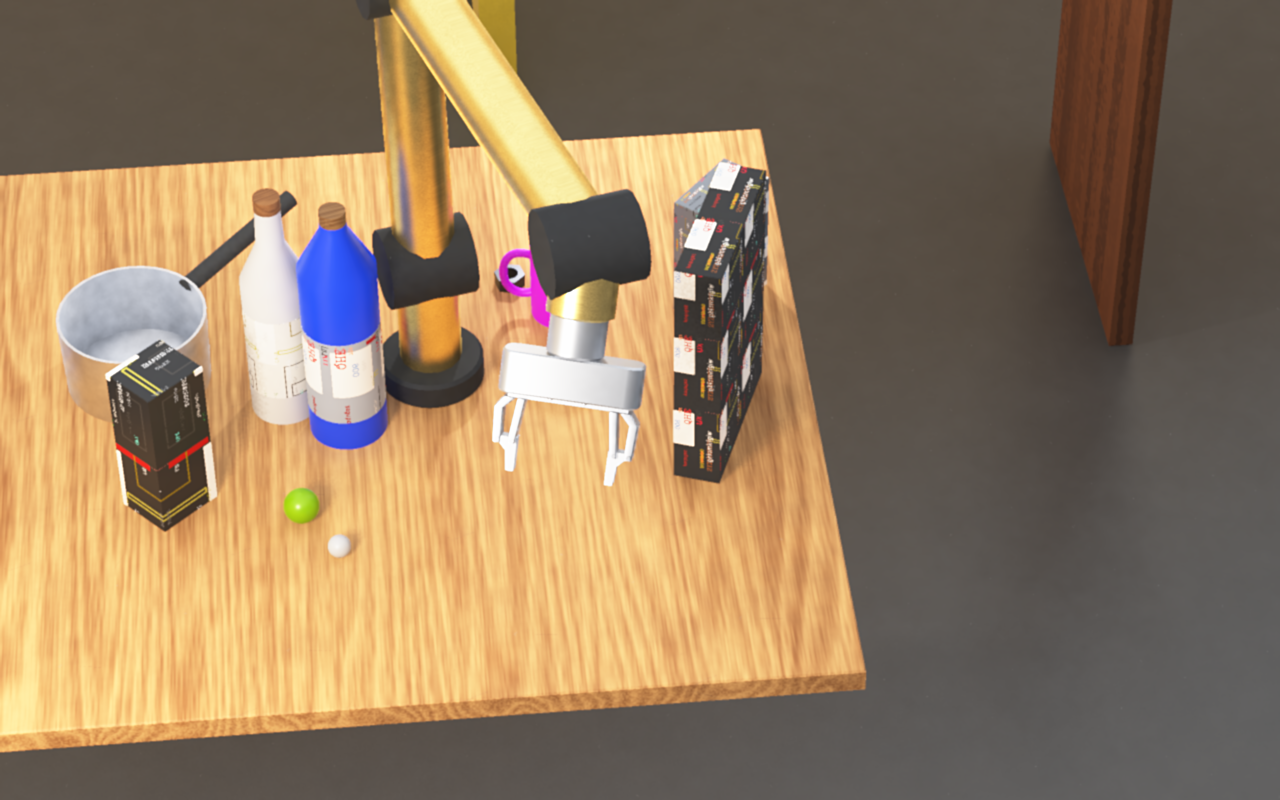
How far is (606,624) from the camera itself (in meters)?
3.789

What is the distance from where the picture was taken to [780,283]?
13.799ft

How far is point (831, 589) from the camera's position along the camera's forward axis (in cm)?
382.6

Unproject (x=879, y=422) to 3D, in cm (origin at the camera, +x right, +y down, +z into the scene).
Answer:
(34.5, 3.2, 510.1)

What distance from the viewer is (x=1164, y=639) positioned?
477.7cm

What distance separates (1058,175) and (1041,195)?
0.058 m

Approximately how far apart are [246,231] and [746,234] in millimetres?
632

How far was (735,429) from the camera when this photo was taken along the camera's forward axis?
156.92 inches

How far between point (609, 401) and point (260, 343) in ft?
1.961

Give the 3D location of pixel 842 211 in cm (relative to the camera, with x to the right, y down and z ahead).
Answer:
(31.2, -29.0, 545.8)

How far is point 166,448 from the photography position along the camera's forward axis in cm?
382.8

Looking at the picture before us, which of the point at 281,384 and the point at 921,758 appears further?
the point at 921,758

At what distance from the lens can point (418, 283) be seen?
12.894 feet

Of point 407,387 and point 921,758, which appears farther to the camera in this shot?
point 921,758

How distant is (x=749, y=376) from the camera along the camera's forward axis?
401.2 cm

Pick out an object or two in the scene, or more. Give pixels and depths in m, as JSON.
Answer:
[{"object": "box", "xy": [718, 321], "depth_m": 3.790}, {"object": "bottle", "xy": [273, 318], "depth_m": 3.920}]

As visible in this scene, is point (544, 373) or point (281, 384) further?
point (281, 384)

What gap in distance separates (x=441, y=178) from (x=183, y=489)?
1.454ft
